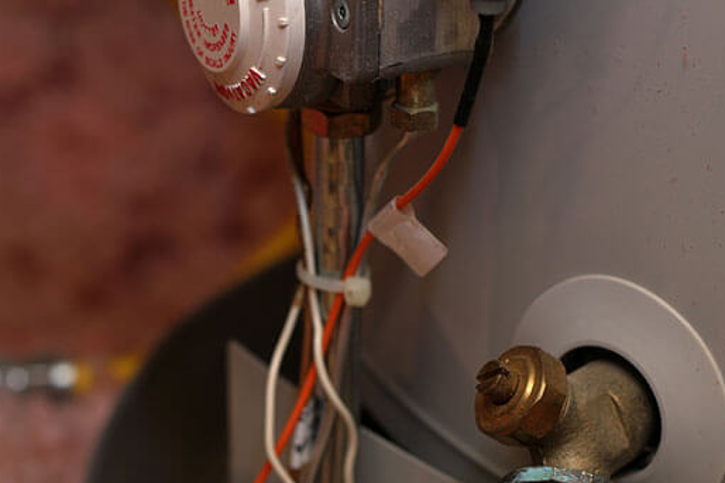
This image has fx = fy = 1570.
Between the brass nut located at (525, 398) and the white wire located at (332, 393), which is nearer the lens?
the brass nut
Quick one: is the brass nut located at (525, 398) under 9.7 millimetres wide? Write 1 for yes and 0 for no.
0
